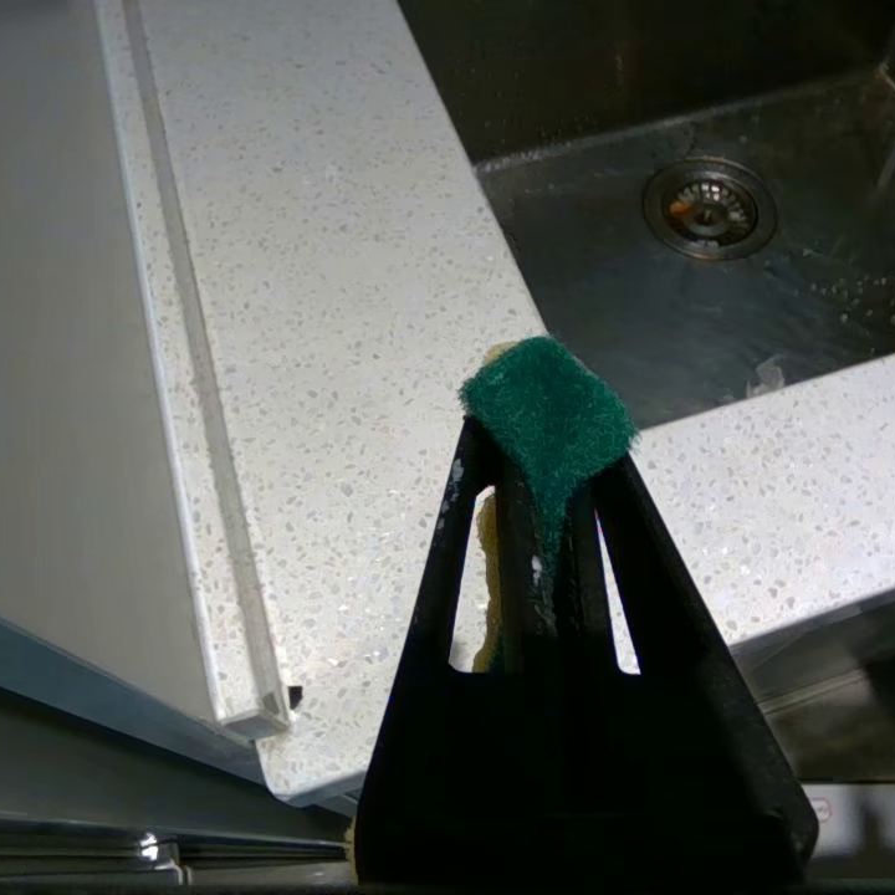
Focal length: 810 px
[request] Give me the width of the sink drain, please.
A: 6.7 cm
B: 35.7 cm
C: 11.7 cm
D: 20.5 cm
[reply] C
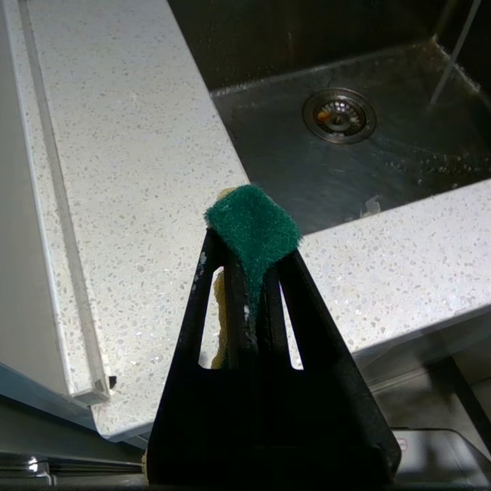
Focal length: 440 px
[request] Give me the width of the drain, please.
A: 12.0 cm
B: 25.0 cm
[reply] A
